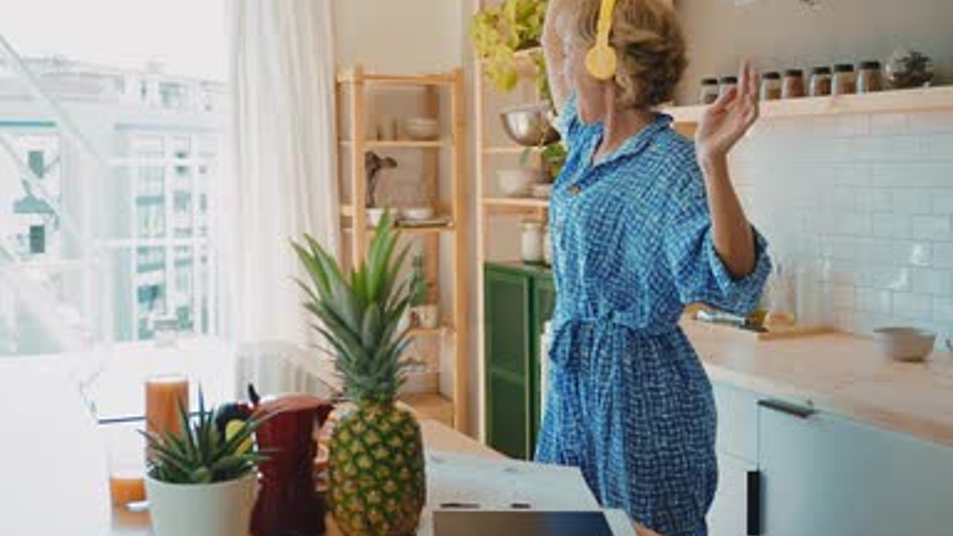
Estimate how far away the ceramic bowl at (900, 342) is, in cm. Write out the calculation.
Edges: (874, 338), (935, 338)
True span ~ 15.5 cm
Span in the image = 935 - 874 = 61 px
Focal length ~ 1090 px
Distance = focal length * true span / span in the image = 1090 * 15.5 / 61 = 277.0 cm
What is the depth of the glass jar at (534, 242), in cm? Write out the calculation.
Edges: (534, 220), (534, 264)
True span ~ 17.8 cm
Span in the image = 264 - 220 = 44 px
Distance = focal length * true span / span in the image = 1090 * 17.8 / 44 = 441.0 cm
